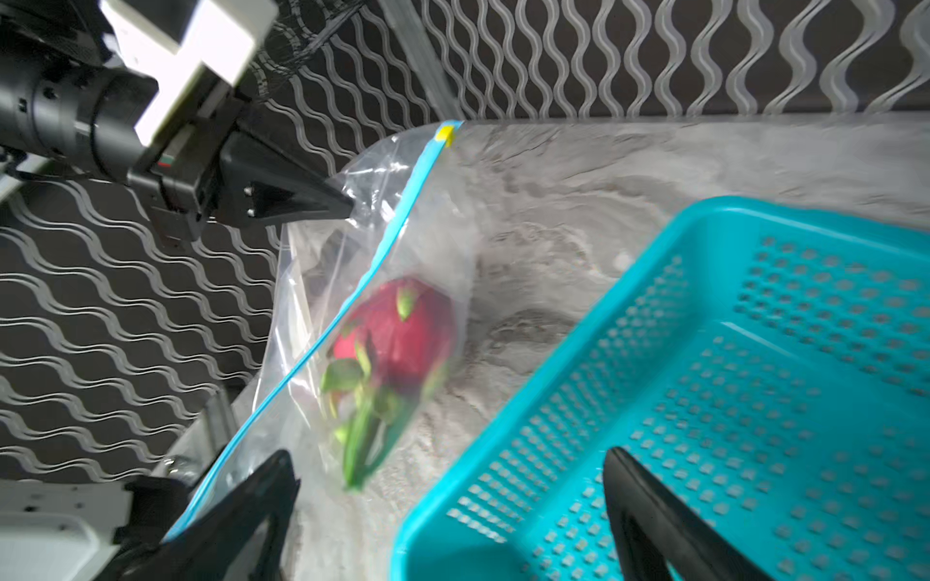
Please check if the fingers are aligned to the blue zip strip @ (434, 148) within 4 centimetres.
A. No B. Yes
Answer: A
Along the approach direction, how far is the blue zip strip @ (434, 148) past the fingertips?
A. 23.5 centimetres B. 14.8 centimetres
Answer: B
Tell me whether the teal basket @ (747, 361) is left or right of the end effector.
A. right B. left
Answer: A
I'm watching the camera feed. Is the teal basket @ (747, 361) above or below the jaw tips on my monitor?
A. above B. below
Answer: A
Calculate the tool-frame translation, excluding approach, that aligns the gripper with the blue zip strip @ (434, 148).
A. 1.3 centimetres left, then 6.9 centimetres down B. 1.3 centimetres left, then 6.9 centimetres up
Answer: B
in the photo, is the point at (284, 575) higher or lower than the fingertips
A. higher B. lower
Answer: B
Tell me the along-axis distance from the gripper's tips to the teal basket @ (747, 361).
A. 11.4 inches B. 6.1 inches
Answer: B
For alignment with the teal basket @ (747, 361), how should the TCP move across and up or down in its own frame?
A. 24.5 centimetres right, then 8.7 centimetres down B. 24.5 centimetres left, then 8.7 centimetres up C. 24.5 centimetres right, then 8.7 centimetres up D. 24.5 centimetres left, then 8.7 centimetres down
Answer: A
